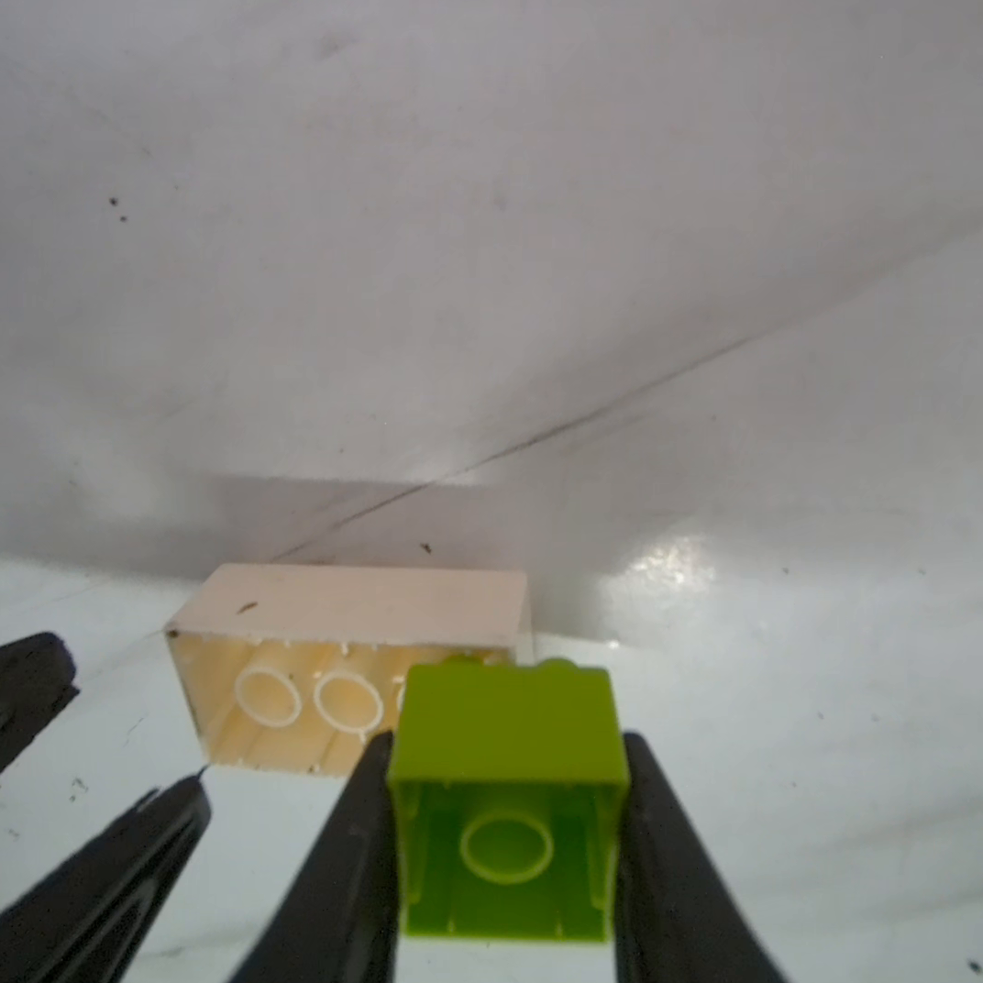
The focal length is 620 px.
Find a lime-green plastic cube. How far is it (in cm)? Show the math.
Location: (507, 769)
Edge pixels: (392, 796), (624, 802)
Size in pixels = √((624 − 392)² + (802 − 796)²) = 232 px
Actual size ≈ 3.0 cm
Depth = focal length × actual size / size in pixels = 620 × 3.0 / 232 = 8.0 cm
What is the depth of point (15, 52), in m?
0.101
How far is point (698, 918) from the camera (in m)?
0.061
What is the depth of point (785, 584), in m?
0.112
